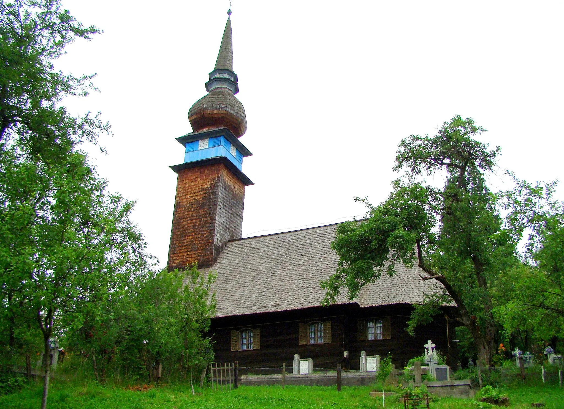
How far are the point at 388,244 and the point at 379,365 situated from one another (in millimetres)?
4419

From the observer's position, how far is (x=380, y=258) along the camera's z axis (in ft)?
47.8

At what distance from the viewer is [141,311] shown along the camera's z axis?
15.9 meters

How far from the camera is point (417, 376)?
13.4 meters

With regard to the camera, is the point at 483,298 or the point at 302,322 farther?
the point at 302,322

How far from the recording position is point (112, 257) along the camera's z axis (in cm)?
1234

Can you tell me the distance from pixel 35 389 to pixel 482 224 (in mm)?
12233

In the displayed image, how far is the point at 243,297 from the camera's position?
21641 mm

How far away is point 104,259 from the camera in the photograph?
10688mm

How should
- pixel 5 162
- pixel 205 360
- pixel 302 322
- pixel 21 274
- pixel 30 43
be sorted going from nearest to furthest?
pixel 21 274 → pixel 5 162 → pixel 30 43 → pixel 205 360 → pixel 302 322

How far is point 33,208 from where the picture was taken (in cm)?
1015

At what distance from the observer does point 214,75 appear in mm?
32281

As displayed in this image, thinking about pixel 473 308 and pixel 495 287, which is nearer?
pixel 473 308

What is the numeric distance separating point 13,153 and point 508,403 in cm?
1271

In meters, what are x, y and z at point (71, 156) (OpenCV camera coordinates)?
(-4.89, -1.12, 12.13)

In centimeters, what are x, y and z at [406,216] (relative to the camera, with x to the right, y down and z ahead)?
(345, 34, 1446)

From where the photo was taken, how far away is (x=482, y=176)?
1644 centimetres

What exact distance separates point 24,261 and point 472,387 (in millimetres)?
10910

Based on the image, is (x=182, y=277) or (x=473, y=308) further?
(x=182, y=277)

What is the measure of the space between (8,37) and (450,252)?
12981mm

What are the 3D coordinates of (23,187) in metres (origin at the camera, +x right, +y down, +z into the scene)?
(-5.22, -0.34, 10.52)

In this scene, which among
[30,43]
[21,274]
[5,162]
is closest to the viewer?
[21,274]

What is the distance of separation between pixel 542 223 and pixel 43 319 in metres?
10.8
